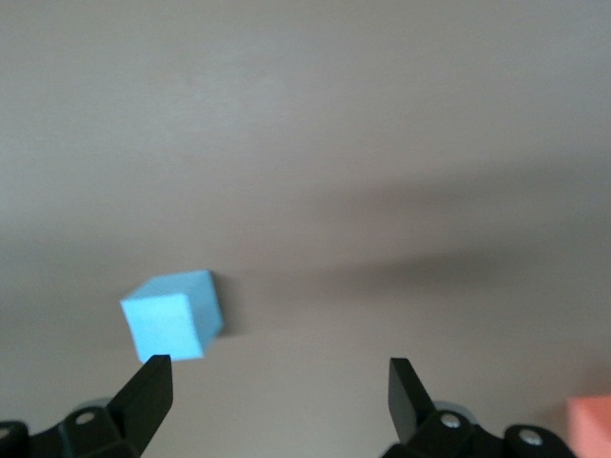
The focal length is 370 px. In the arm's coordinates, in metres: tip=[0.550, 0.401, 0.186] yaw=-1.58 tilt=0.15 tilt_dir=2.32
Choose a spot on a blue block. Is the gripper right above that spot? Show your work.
Blue block: at (173, 314)
Spot straight below the gripper: (317, 248)
Error right in the picture ≈ -0.119 m
Error up in the picture ≈ -0.044 m
Picture right, in the arm's axes = (cos(yaw), sin(yaw)) = (cos(-1.58), sin(-1.58)) = (-0.009, -1.000)
Picture up, in the arm's axes = (-sin(yaw), cos(yaw)) = (1.000, -0.009)
Move = error right × picture right + error up × picture up = -0.119 × (-0.009, -1.000) + (-0.044) × (1.000, -0.009) = (-0.043, 0.119) m
New position = tip + move = (0.550, 0.401) + (-0.043, 0.119) = (0.507, 0.520) m
Length of the move = √((-0.043)² + 0.119²) = 0.127 m
Lined up (within 0.02 m)? 0.127 ≥ 0.02, so no
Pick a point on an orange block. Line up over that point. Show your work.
Orange block: at (588, 412)
Spot straight below the gripper: (317, 248)
Error right in the picture ≈ 0.259 m
Error up in the picture ≈ -0.156 m
Picture right, in the arm's axes = (cos(yaw), sin(yaw)) = (cos(-1.58), sin(-1.58)) = (-0.009, -1.000)
Picture up, in the arm's axes = (-sin(yaw), cos(yaw)) = (1.000, -0.009)
Move = error right × picture right + error up × picture up = 0.259 × (-0.009, -1.000) + (-0.156) × (1.000, -0.009) = (-0.158, -0.258) m
New position = tip + move = (0.550, 0.401) + (-0.158, -0.258) = (0.392, 0.143) m
Length of the move = √((-0.158)² + (-0.258)²) = 0.303 m
Lined up before moving (within 0.02 m)? 0.303 ≥ 0.02, so no
